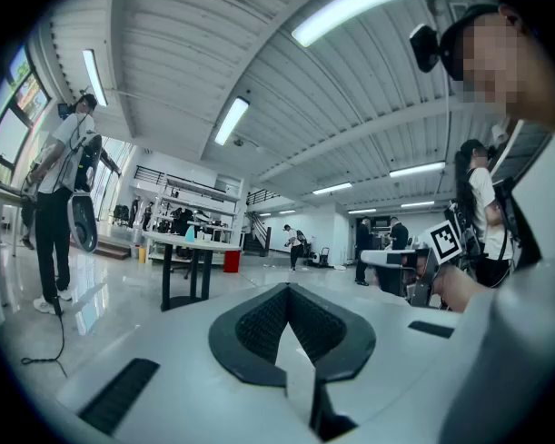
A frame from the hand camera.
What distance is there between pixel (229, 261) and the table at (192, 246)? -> 2.3 m
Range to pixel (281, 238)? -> 6.6 m
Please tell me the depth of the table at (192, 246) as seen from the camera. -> 0.9 m
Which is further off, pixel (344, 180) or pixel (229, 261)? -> pixel (344, 180)
